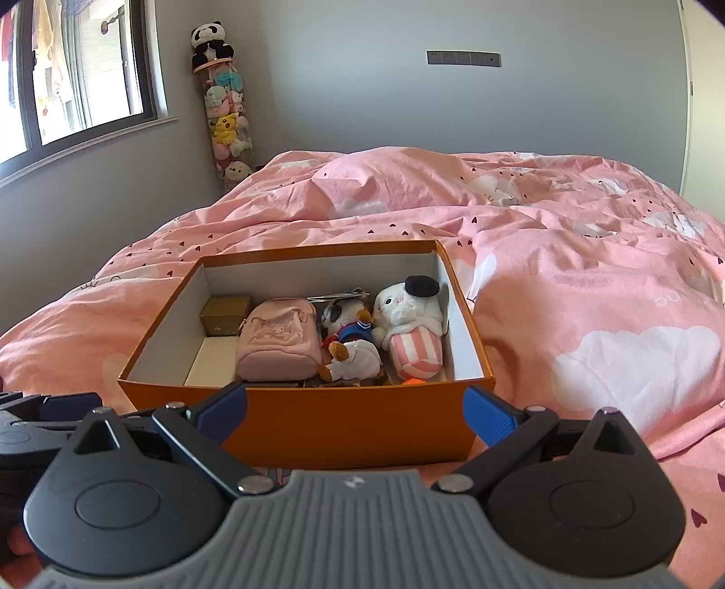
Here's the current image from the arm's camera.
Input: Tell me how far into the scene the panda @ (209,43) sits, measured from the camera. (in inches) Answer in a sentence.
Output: Measured from the camera, the panda @ (209,43) is 60.3 in away.
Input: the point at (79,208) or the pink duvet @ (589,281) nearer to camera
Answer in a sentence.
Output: Out of the point at (79,208) and the pink duvet @ (589,281), closest to the camera is the pink duvet @ (589,281).
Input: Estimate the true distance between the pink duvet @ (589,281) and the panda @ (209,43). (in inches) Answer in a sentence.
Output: The distance of the pink duvet @ (589,281) from the panda @ (209,43) is about 93.3 in.
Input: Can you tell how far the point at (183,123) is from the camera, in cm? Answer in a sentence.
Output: The camera is separated from the point at (183,123) by 166.7 cm.
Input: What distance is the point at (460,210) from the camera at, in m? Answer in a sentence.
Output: The point at (460,210) has a depth from the camera of 0.598 m.
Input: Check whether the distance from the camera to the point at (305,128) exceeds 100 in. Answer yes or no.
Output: no
